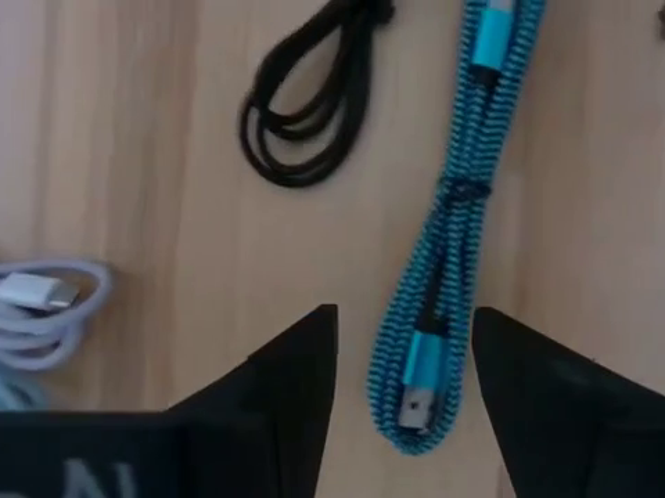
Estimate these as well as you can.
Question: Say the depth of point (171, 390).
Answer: 16.0cm.

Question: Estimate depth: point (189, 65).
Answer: 15.9cm.

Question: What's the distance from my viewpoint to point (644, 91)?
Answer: 13.8cm.

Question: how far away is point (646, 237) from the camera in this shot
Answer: 13.9cm.

